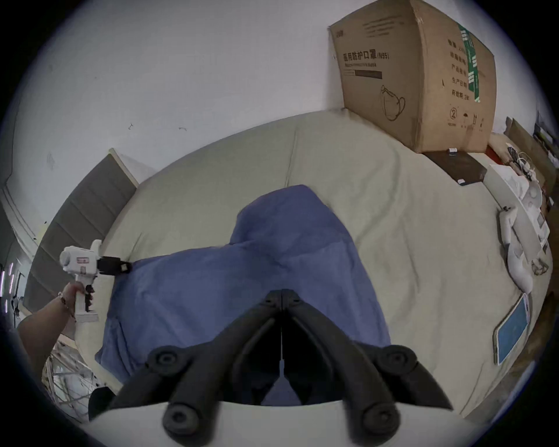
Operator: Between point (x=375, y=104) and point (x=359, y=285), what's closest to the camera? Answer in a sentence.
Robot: It looks like point (x=359, y=285) is nearer.
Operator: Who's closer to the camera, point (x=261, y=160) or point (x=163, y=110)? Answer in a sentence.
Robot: Point (x=261, y=160) is closest.
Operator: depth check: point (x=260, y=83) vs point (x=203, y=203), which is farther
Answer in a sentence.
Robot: Point (x=260, y=83) is more distant.
